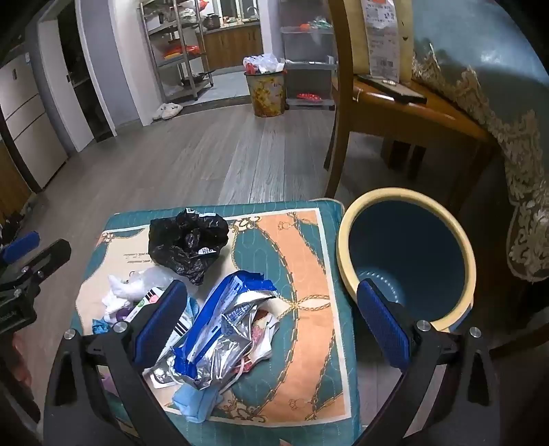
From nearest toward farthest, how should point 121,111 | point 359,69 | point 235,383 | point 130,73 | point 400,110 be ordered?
point 235,383
point 400,110
point 359,69
point 130,73
point 121,111

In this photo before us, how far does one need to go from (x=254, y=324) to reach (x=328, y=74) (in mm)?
1484

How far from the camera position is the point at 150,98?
4.653 feet

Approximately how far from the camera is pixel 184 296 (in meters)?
0.105

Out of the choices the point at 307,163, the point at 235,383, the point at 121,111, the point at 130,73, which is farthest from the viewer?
the point at 121,111

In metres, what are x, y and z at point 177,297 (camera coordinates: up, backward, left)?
(-0.038, -0.098, 0.049)

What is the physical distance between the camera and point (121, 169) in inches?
40.35

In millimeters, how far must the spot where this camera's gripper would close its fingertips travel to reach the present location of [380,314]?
69

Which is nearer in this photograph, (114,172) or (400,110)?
(400,110)

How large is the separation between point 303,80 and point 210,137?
73.4cm

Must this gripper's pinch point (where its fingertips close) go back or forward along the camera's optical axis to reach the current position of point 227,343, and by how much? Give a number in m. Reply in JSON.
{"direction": "forward", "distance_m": 0.067}

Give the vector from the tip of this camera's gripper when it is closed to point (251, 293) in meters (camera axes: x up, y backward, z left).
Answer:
(-0.036, -0.085, 0.023)

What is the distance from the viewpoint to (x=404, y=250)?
1.274 ft

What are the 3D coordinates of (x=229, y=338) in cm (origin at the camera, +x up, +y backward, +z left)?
(-12.0, -19.8, 4.5)

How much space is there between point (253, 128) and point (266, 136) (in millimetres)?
138

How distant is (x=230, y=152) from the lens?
94.8 cm

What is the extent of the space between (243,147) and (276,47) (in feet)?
2.596

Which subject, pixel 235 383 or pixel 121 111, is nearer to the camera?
pixel 235 383

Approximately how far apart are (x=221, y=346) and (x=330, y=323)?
0.139m

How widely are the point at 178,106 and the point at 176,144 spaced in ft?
2.256

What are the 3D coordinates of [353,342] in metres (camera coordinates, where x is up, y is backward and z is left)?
(-0.150, -0.226, -0.104)

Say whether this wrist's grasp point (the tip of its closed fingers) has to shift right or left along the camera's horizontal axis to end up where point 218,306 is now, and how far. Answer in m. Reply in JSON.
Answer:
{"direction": "left", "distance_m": 0.058}

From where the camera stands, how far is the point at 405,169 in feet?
2.554

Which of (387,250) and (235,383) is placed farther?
(387,250)

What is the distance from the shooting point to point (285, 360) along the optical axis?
0.729ft

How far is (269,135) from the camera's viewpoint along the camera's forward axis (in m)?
1.025

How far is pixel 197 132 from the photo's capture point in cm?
115.6
